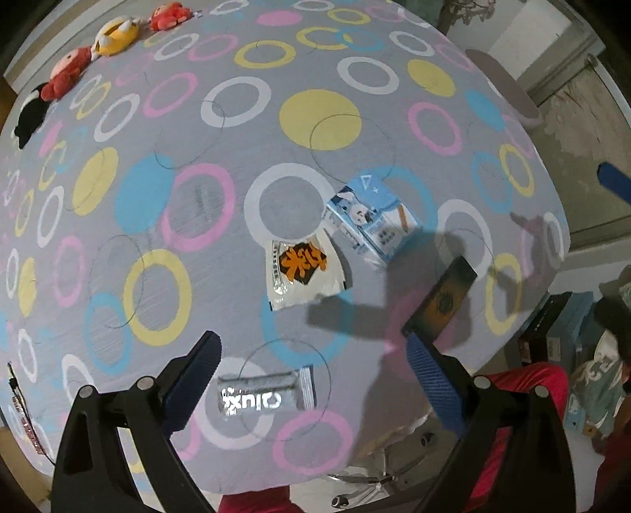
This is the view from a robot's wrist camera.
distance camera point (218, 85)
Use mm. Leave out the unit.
274
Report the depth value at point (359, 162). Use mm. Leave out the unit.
274
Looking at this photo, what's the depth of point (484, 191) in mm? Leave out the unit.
287
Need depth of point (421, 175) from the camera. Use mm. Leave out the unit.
280
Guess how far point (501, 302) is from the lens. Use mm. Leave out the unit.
267
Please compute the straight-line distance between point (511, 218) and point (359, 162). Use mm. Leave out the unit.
266
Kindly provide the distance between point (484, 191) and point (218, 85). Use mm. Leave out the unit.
435
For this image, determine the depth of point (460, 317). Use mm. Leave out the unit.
257
